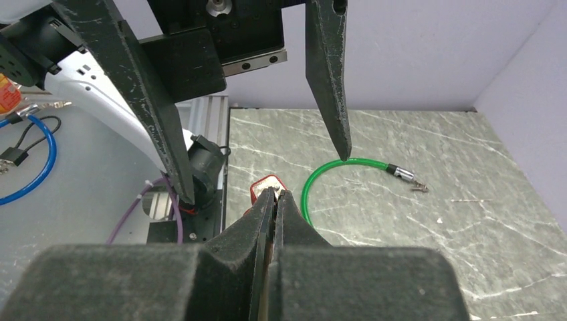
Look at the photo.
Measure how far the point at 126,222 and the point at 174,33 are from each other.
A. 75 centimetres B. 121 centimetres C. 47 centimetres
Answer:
C
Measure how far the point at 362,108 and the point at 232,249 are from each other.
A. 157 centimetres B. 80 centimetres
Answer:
B
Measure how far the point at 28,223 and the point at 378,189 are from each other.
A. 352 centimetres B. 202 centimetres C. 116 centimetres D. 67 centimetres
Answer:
D
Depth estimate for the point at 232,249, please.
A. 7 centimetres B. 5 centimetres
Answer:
A
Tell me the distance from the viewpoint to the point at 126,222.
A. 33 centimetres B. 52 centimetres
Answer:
B
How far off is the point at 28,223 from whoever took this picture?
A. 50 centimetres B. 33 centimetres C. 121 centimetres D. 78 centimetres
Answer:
A
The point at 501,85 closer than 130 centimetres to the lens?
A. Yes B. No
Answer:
A
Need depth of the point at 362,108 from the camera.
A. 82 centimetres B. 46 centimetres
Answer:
A
